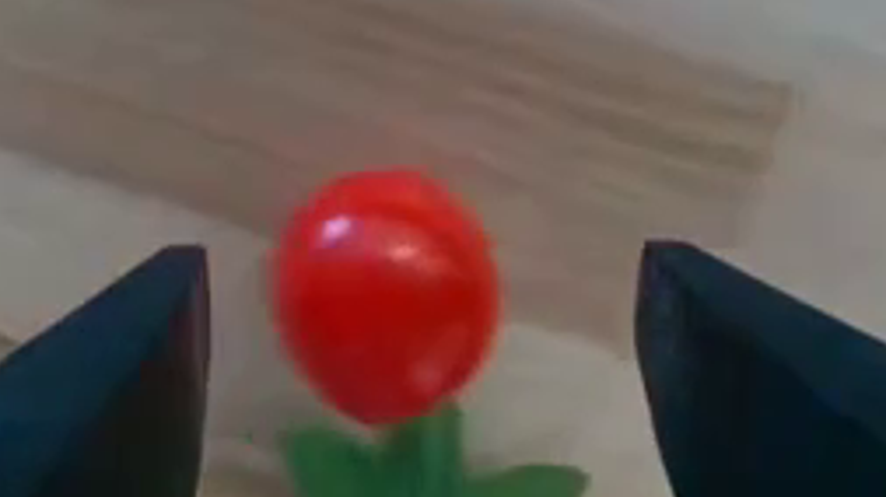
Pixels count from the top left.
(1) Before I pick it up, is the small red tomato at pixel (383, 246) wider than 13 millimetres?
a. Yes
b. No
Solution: a.
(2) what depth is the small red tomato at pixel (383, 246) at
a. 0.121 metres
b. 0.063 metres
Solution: a.
